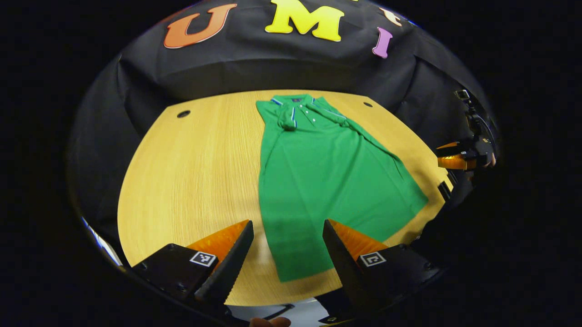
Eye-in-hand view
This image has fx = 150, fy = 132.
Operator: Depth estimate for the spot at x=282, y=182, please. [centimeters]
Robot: around 24.1 centimeters
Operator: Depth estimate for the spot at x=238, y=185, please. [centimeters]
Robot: around 22.9 centimeters
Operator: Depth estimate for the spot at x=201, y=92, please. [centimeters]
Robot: around 46.0 centimeters
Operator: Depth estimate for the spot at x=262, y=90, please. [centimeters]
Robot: around 54.1 centimeters
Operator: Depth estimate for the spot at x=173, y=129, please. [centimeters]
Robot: around 31.9 centimeters
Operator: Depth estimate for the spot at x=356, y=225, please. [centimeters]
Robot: around 19.5 centimeters
